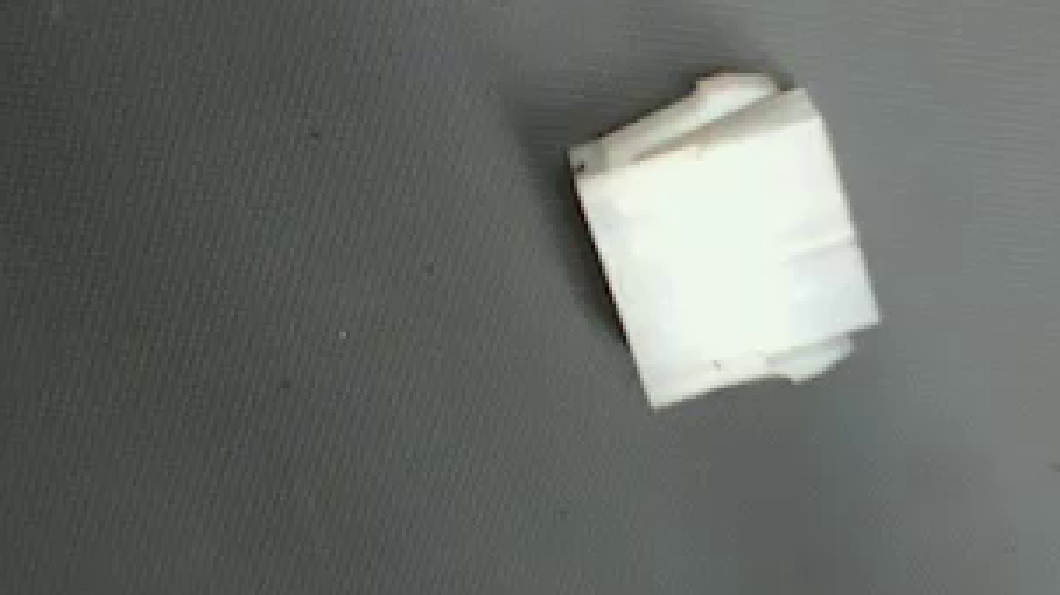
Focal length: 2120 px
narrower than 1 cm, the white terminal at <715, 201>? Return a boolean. false
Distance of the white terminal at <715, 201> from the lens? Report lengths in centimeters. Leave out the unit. 19.0
